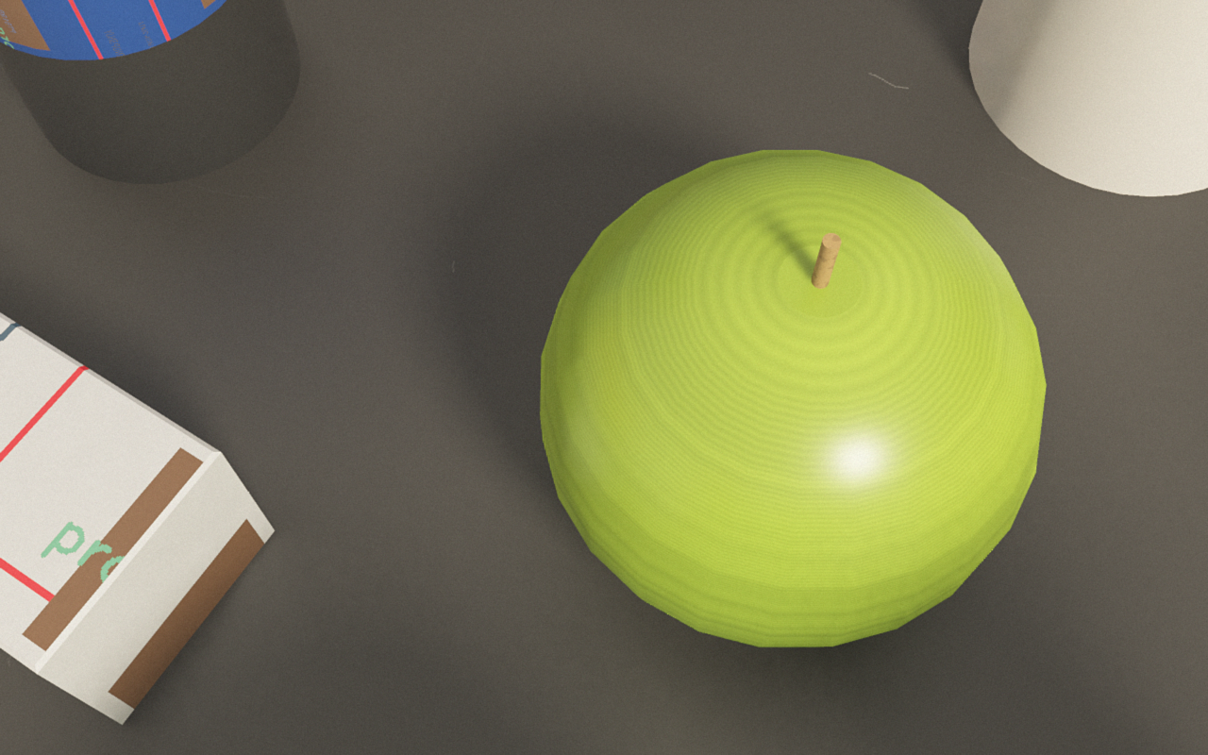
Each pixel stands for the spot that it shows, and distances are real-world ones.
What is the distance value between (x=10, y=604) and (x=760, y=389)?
11.8 centimetres

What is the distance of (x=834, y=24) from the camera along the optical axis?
294 mm

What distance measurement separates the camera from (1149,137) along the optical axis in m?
0.256

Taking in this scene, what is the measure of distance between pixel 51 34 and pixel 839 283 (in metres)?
0.154

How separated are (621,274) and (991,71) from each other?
13.2 cm

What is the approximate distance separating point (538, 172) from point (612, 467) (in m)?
0.110

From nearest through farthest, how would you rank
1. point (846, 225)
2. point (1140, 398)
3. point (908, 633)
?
point (846, 225) < point (908, 633) < point (1140, 398)

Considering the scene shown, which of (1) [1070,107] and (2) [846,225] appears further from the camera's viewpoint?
(1) [1070,107]

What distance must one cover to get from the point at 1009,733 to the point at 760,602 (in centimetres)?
6.9

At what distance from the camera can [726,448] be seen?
0.172 m

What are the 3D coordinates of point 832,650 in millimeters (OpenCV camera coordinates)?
(41, 49, 228)

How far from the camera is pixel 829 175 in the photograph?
190mm

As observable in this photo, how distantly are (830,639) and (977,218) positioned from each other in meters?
0.117

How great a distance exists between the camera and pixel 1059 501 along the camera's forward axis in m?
0.241

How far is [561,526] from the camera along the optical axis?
0.239m

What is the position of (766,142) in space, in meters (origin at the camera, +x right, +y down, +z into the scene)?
(0.036, -0.052, 0.279)

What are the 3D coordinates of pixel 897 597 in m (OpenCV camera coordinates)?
(0.043, 0.032, 0.184)

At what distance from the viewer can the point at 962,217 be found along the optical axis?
196 millimetres

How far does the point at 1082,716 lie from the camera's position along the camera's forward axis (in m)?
0.223

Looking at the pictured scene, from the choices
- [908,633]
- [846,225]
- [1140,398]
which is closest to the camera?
[846,225]

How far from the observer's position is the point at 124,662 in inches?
8.29

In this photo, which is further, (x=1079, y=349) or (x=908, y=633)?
(x=1079, y=349)

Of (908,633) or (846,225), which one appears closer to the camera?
(846,225)
